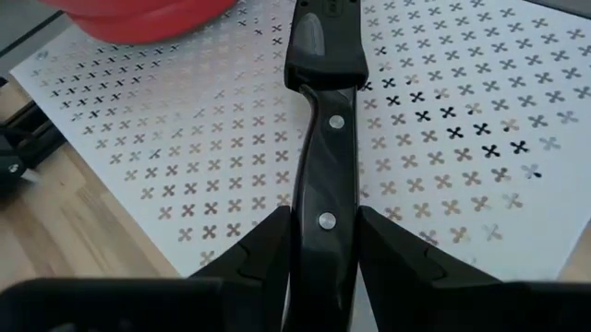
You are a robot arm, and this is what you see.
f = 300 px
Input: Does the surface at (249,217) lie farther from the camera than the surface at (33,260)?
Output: no
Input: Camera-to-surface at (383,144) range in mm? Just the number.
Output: 131
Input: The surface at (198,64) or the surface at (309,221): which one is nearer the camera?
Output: surface at (309,221)
